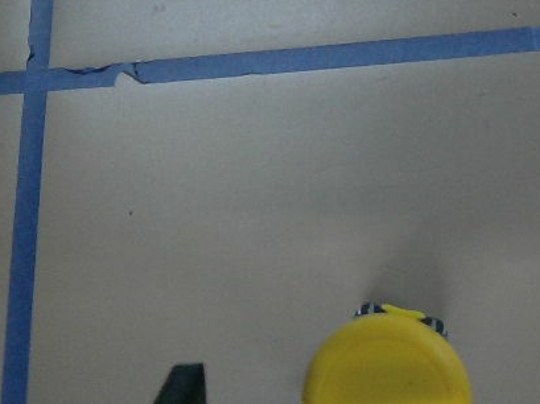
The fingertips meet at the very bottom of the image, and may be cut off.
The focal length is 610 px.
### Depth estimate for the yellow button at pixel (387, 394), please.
135mm.

